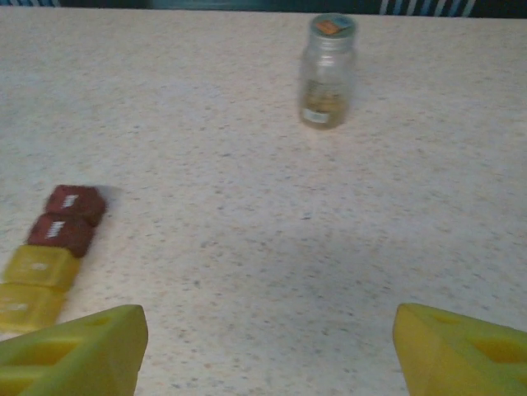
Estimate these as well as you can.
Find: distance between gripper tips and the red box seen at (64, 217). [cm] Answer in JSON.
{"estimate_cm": 22.8}

